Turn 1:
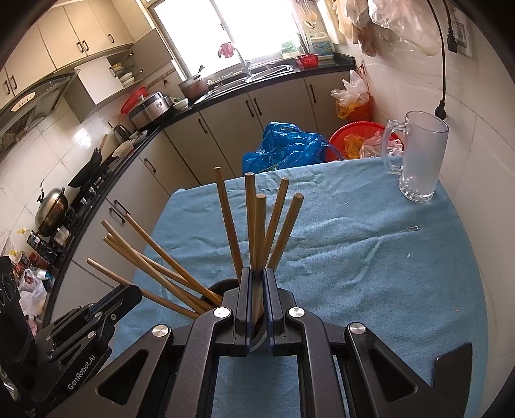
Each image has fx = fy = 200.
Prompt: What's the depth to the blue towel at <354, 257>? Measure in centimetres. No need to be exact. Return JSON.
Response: {"estimate_cm": 27}

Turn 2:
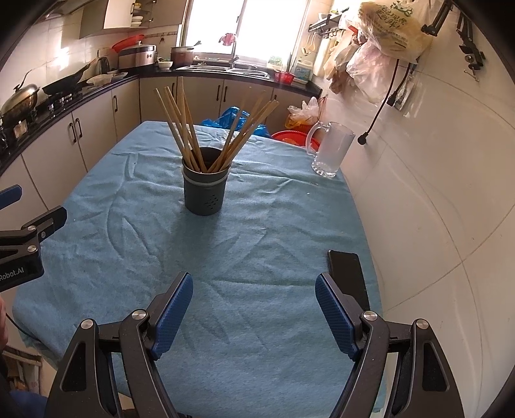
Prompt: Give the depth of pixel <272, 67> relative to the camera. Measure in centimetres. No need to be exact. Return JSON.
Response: {"estimate_cm": 145}

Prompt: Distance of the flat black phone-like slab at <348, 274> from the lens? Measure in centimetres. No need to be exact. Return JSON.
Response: {"estimate_cm": 33}

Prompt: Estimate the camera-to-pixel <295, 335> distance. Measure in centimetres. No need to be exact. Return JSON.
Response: {"estimate_cm": 25}

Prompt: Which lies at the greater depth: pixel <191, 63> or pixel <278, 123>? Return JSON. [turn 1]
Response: {"estimate": "pixel <191, 63>"}

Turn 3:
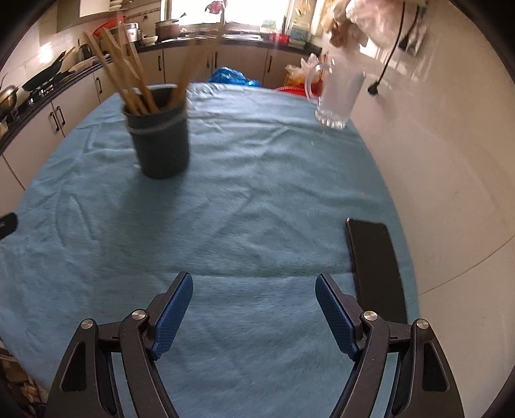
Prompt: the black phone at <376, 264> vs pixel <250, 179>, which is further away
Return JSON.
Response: {"estimate": "pixel <250, 179>"}

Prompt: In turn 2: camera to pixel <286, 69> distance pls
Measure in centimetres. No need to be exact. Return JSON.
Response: {"estimate_cm": 139}

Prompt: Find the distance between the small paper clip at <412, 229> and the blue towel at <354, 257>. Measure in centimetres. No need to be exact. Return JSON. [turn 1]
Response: {"estimate_cm": 12}

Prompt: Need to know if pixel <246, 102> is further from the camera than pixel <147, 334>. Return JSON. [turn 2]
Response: {"estimate": true}

